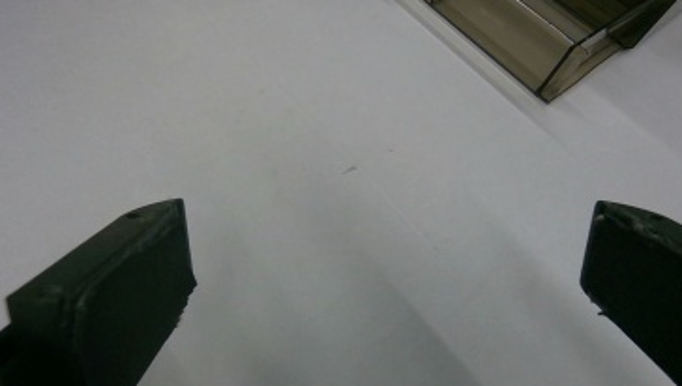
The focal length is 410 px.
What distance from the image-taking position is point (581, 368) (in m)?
0.13

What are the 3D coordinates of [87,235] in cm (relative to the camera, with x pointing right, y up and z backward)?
(-7.9, -1.3, -12.9)

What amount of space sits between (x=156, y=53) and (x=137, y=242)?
5.07 inches

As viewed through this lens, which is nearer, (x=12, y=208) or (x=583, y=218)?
(x=12, y=208)

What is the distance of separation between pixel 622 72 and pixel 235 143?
195 mm

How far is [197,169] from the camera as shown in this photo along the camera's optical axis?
0.14m

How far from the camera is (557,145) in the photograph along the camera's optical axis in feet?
0.56

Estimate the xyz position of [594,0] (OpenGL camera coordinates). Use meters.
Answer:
(0.139, 0.105, -0.217)

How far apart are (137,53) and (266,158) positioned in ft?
0.24

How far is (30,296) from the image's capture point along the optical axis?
54 millimetres

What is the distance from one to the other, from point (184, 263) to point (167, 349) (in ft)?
0.15

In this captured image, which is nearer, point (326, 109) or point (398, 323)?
point (398, 323)

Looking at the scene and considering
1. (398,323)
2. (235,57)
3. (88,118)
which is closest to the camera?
(398,323)

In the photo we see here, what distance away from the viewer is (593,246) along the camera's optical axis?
85 millimetres

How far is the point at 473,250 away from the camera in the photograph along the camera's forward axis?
0.14 m

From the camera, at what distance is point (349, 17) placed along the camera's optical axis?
19.7 cm

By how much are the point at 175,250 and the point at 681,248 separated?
3.56 inches

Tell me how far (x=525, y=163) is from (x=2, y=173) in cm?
18.9

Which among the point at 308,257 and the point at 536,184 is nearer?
the point at 308,257

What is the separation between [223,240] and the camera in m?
0.13

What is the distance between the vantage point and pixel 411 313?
0.420 feet

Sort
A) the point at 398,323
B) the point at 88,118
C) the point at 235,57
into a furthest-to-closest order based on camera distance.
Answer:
1. the point at 235,57
2. the point at 88,118
3. the point at 398,323

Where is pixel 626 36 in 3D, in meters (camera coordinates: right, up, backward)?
(0.149, 0.082, -0.206)
